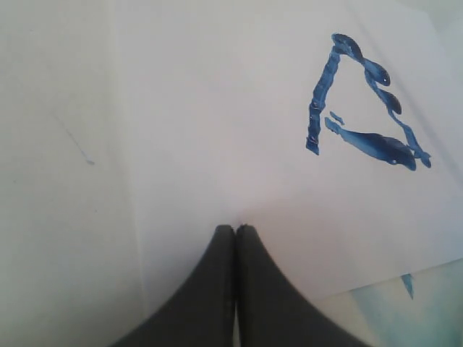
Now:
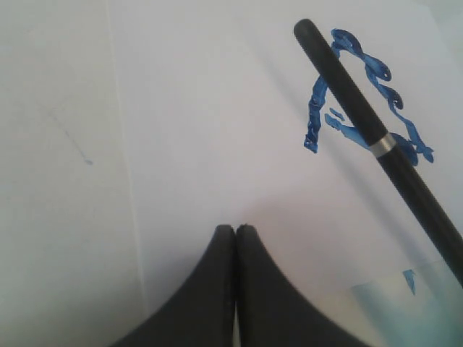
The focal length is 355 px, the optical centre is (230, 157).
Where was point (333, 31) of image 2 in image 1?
[333, 35]
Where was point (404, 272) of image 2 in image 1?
[402, 277]
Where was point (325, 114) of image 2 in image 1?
[325, 118]
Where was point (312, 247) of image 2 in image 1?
[312, 250]
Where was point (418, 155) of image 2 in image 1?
[416, 160]
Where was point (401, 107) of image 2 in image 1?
[399, 112]
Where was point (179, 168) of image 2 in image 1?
[180, 169]
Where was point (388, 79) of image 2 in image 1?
[387, 83]
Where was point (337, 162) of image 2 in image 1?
[337, 165]
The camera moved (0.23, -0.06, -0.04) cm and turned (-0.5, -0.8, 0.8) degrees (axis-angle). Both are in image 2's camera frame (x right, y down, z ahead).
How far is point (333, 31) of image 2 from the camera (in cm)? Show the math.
In image 1: (333, 35)
Lens distortion: small
Without the rotation = (333, 35) rotated by (0.5, 0.8, -0.8) degrees = (337, 30)
Parallax in x = 337 - 333 = 4 px, too small to triangulate
Depth ~ 22.5 cm
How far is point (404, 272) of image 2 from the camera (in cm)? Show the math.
In image 1: (402, 277)
Lens distortion: small
Without the rotation = (402, 277) rotated by (0.5, 0.8, -0.8) degrees = (409, 272)
Parallax in x = 409 - 404 = 5 px, too small to triangulate
Depth ~ 16.5 cm
